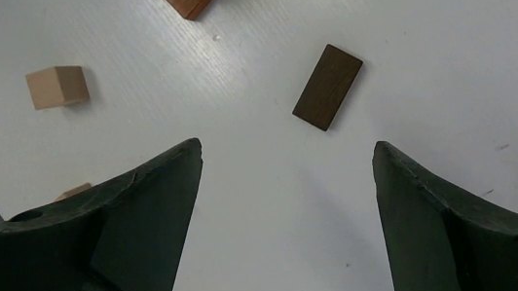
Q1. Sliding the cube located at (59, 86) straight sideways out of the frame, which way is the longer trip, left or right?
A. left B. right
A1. B

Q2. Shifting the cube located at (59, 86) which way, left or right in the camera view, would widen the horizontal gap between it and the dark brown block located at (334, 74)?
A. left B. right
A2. A

